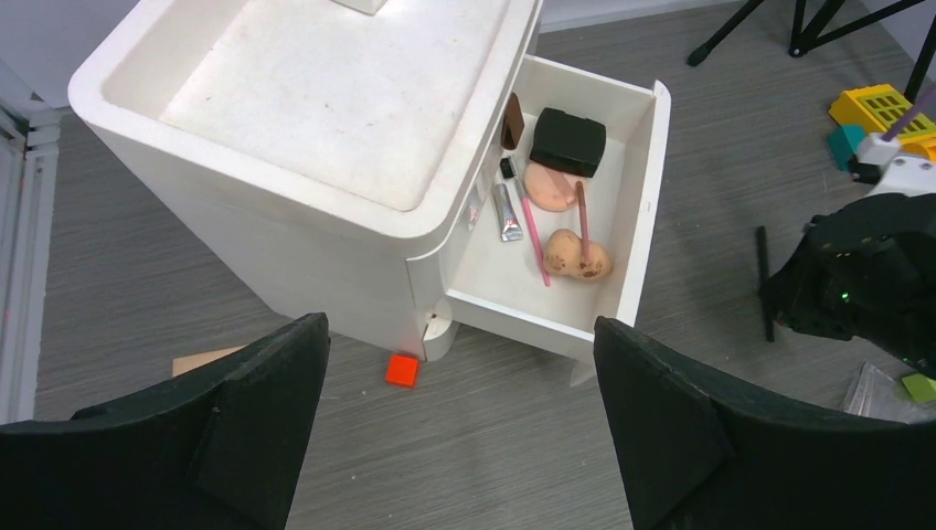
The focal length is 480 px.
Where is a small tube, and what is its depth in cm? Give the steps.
Location: (511, 232)
Endpoints: (501, 182), (512, 240)
Apparent size = sqrt((512 - 501)**2 + (240 - 182)**2) = 59 px
Actual size ~ 5.5 cm
Depth = focal length * actual size / apparent size = 480 * 5.5 / 59 = 44.7 cm
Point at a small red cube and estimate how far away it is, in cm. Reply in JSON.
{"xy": [404, 364], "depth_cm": 43.2}
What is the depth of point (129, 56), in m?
0.251
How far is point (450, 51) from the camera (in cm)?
30.2
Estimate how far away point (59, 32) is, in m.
0.509
